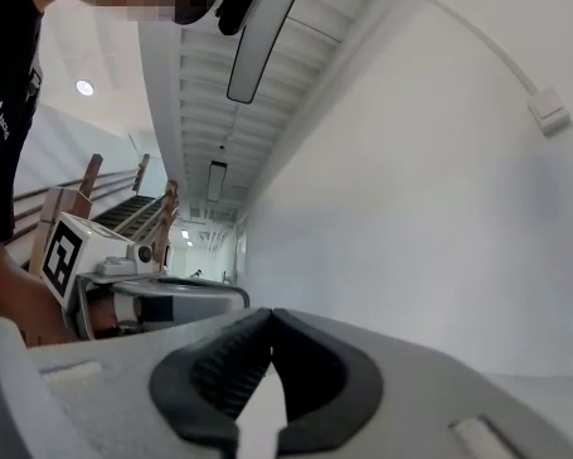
Looking at this photo, would you say the spot at pixel (149, 323) is nearer to the camera than the spot at pixel (249, 146)? Return JSON. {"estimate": true}
please estimate depth for the spot at pixel (377, 328)
I need it in m. Return JSON. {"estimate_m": 0.72}
Determine whether the spot at pixel (393, 293) is positioned farther from the camera than the spot at pixel (116, 153). Return JSON. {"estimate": false}
Which is nearer to us in this shot, the spot at pixel (243, 172) or the spot at pixel (195, 100)? Return JSON. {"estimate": "spot at pixel (195, 100)"}
What distance separates the spot at pixel (243, 172) from the spot at pixel (377, 328) (m)? Return JSON. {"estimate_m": 3.26}
Please give distance of the spot at pixel (249, 146) from the spot at pixel (393, 293). I need it in m. Return JSON. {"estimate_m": 2.67}
